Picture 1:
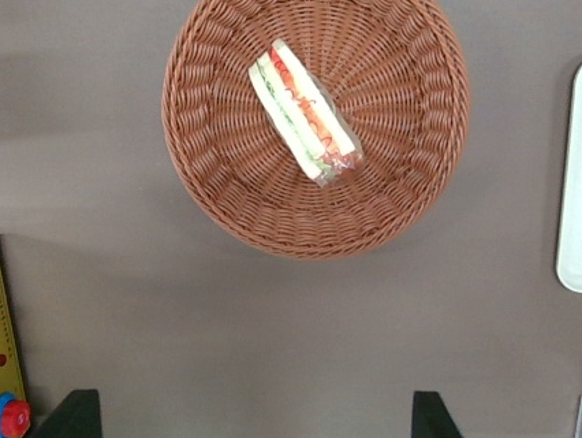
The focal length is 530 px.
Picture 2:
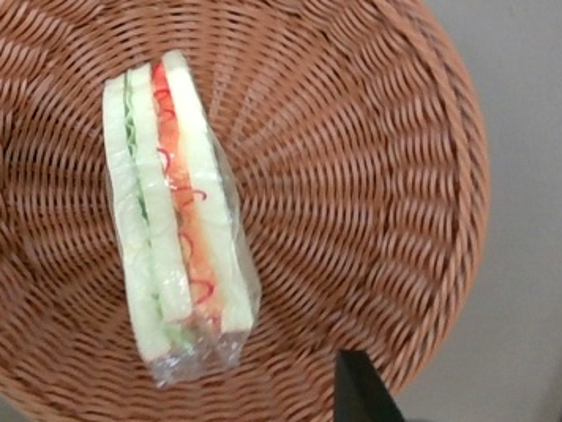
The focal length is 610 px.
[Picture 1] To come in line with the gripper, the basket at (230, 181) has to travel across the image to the right.
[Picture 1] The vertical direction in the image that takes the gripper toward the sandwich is up.
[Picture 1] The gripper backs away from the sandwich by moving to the left.
